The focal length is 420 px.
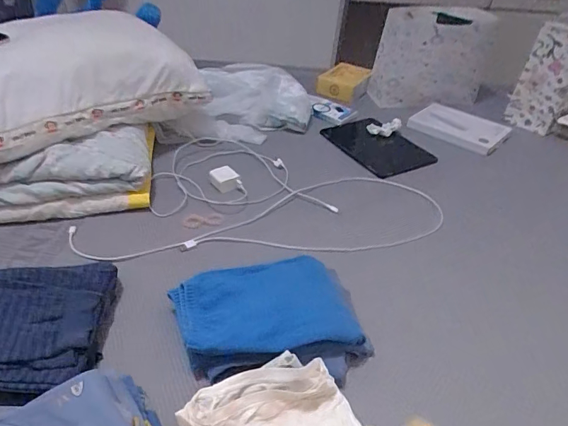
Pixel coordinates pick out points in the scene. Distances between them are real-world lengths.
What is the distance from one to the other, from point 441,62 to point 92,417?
113.5cm

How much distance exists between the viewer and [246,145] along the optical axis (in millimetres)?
1038

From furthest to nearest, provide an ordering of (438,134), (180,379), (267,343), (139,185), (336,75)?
1. (336,75)
2. (438,134)
3. (139,185)
4. (180,379)
5. (267,343)

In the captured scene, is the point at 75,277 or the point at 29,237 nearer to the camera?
the point at 75,277

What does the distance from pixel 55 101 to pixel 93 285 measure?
1.362 feet

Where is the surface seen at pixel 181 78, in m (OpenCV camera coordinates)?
(-0.227, -0.294, 0.928)

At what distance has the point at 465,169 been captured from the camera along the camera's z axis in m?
1.078

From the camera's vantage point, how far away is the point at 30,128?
752 mm

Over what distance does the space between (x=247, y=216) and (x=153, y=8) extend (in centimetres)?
92.4

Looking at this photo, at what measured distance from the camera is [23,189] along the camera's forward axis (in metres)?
0.755

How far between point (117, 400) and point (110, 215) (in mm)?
443

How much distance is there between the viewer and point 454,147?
44.04 inches

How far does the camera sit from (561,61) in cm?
113.6

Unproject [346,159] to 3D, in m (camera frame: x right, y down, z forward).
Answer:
(0.168, -0.144, 1.183)

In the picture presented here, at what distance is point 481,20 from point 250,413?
43.80 inches

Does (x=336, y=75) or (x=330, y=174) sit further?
(x=336, y=75)

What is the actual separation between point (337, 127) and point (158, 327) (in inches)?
28.51

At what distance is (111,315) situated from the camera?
567mm

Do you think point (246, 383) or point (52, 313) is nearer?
point (246, 383)

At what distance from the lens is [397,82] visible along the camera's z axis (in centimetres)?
122.4

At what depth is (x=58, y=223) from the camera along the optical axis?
0.780m

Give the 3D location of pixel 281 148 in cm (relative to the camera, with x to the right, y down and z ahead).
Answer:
(-0.9, -16.9, 113.8)

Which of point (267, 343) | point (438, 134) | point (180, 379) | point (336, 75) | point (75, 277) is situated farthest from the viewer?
point (336, 75)
